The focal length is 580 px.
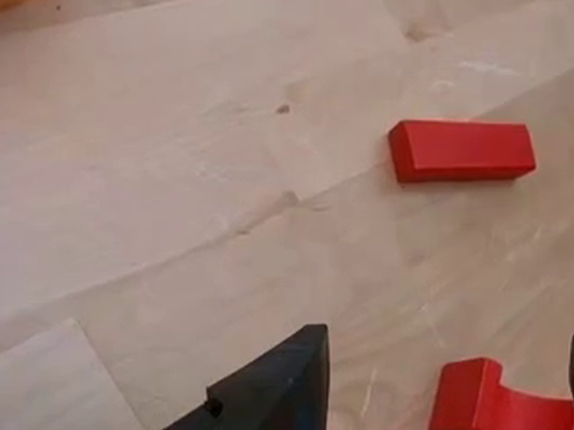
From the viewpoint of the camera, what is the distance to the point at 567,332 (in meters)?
0.273

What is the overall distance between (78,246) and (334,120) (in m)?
0.117

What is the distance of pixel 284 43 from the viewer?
26.5 cm

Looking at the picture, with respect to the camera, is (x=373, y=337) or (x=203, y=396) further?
(x=373, y=337)

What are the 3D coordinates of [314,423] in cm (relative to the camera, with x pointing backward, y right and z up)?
(-9.0, 0.4, -3.3)

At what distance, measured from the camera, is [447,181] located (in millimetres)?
274

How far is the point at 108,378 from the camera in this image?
0.198m

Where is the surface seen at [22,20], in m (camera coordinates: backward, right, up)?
(-0.228, -0.090, 0.067)

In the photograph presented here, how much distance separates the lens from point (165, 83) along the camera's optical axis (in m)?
0.239

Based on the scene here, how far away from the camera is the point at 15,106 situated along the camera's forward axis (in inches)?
8.56

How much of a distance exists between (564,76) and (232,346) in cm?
25.8

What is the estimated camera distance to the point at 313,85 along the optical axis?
264mm

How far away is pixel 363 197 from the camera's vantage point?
254mm

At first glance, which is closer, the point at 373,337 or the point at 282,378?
the point at 282,378

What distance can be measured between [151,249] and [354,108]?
11.1 centimetres

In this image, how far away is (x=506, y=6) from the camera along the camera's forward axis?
13.09 inches

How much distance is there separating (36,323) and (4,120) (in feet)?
0.225

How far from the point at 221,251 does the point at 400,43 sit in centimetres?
14.4

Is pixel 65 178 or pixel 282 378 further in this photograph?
pixel 65 178

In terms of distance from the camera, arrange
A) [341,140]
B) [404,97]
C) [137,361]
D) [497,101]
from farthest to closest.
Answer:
[497,101] → [404,97] → [341,140] → [137,361]

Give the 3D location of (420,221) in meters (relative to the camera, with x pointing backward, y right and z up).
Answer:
(-0.261, 0.061, -0.003)

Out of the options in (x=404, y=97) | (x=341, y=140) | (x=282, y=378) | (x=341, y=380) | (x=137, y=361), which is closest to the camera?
(x=282, y=378)

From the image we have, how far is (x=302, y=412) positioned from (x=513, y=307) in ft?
0.698
